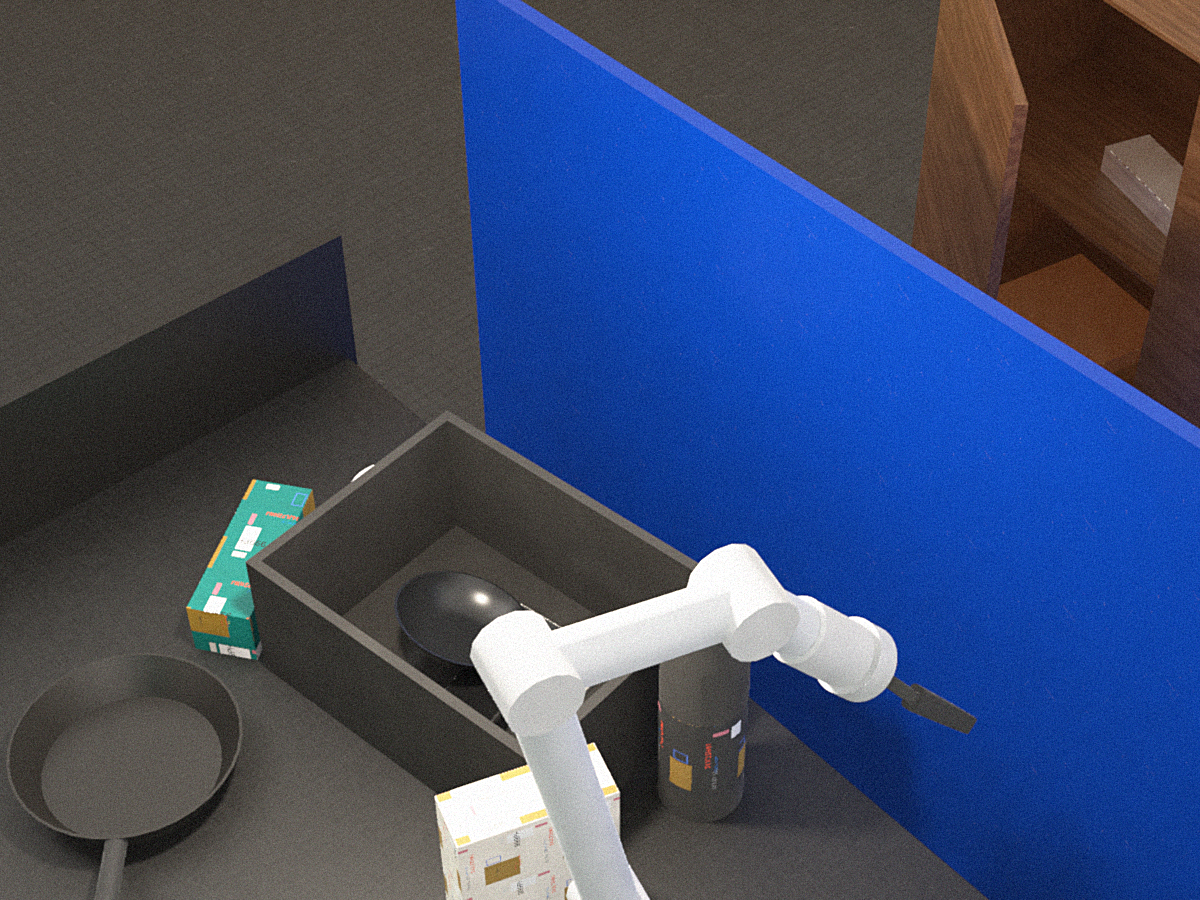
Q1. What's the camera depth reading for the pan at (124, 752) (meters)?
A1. 2.13 m

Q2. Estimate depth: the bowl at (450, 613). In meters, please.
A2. 2.23 m

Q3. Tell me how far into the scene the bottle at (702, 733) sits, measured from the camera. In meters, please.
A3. 1.97 m

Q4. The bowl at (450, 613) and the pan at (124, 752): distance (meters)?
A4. 0.37 m

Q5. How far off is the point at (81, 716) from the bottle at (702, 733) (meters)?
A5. 0.68 m

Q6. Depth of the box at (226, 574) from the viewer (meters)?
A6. 2.23 m

